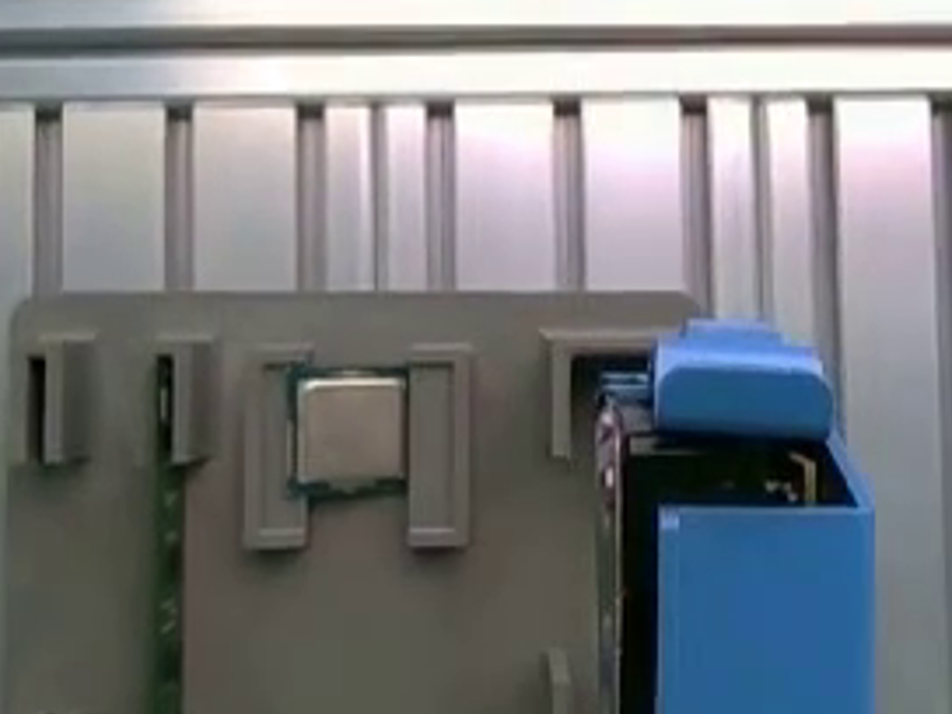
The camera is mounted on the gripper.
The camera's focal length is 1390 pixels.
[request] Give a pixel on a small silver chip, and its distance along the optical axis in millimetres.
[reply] 348,432, 403 millimeters
